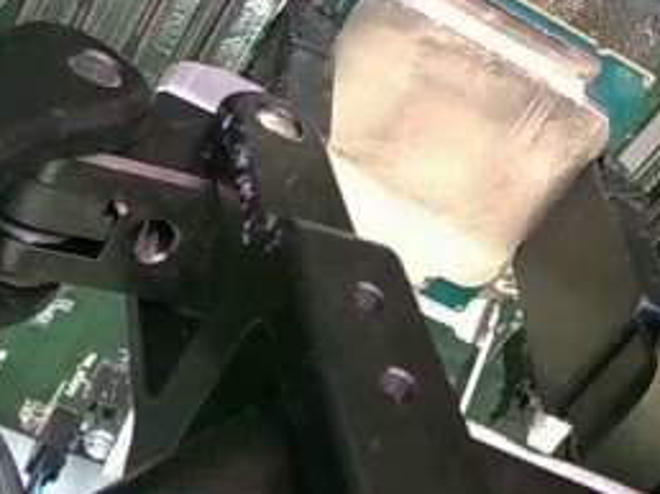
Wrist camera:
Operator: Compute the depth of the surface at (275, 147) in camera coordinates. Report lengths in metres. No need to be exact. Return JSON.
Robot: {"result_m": 0.11}
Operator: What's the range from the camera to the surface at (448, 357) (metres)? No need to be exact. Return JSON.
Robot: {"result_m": 0.23}
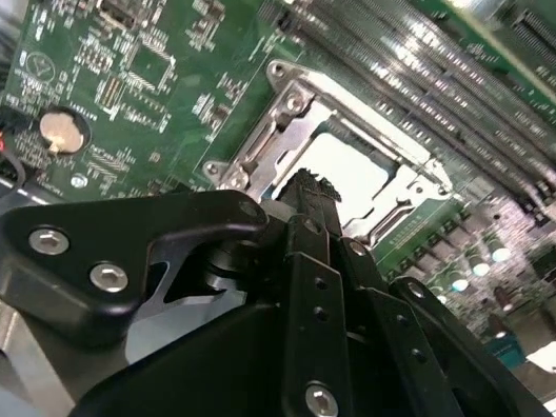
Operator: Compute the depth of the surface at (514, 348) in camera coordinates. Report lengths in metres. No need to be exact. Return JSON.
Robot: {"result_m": 0.24}
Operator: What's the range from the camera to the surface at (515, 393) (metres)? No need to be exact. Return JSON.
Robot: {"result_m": 0.09}
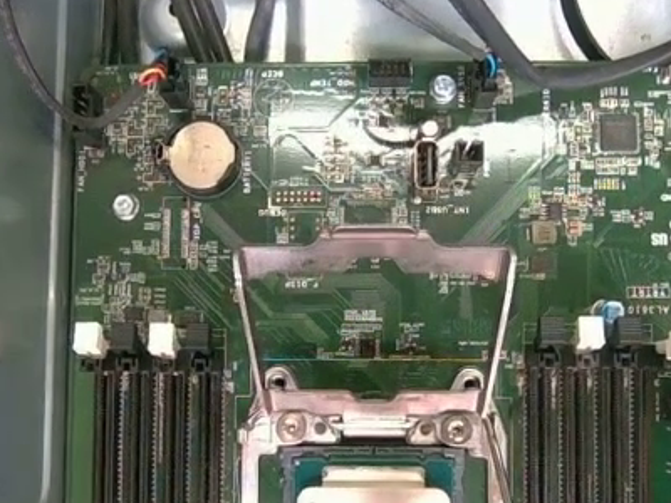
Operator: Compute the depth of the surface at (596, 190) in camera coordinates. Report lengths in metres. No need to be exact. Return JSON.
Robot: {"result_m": 0.20}
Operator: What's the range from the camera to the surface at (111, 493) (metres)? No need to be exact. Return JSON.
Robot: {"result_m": 0.19}
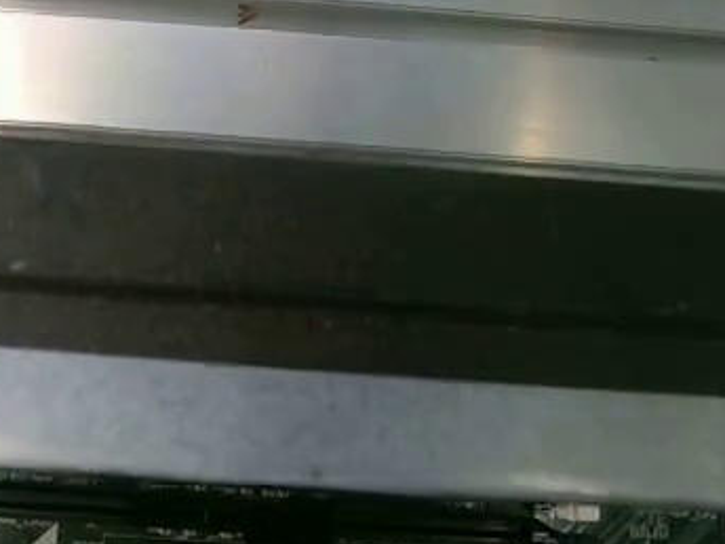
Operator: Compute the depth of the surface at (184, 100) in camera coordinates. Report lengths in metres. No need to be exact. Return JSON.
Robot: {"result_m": 0.22}
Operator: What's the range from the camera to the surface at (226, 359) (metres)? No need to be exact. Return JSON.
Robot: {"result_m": 0.06}
